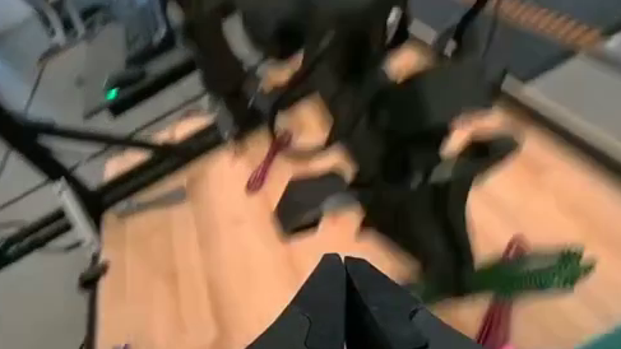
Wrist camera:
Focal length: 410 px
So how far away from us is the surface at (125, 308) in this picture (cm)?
about 62.9 cm
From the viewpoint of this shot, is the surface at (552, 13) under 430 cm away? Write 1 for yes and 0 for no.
1
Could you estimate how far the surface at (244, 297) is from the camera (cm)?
about 56.7 cm
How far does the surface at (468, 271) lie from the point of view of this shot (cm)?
about 26.2 cm
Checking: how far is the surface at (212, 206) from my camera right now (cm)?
about 72.6 cm
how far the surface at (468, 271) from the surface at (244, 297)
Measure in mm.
about 378 mm
